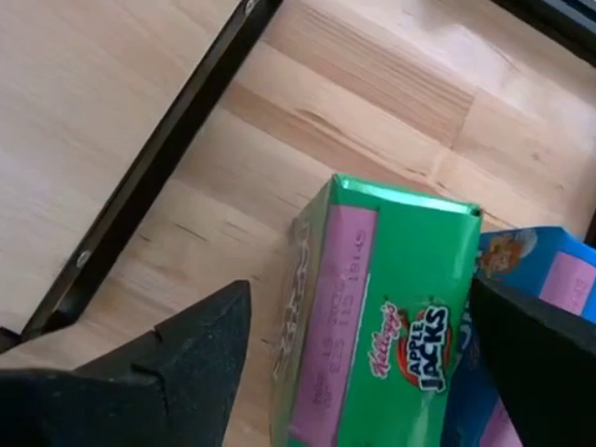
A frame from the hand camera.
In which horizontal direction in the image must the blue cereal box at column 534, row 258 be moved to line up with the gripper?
Left
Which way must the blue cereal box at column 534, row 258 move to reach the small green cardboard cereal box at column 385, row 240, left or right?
Left
